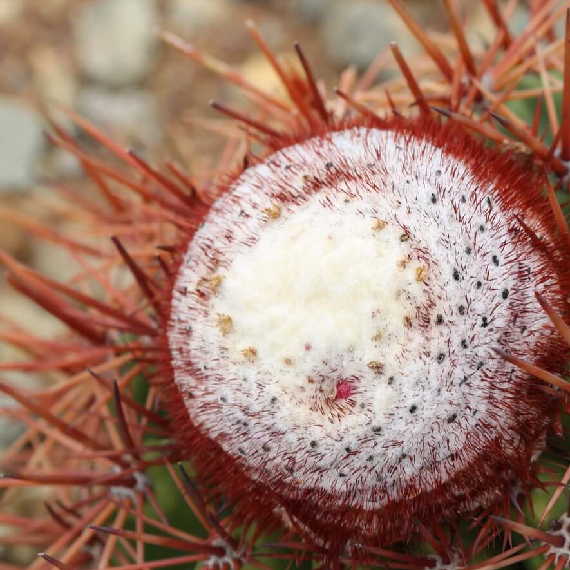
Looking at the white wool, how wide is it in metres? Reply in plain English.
To fit around the white wool, the fingers should spread 0.073 m.

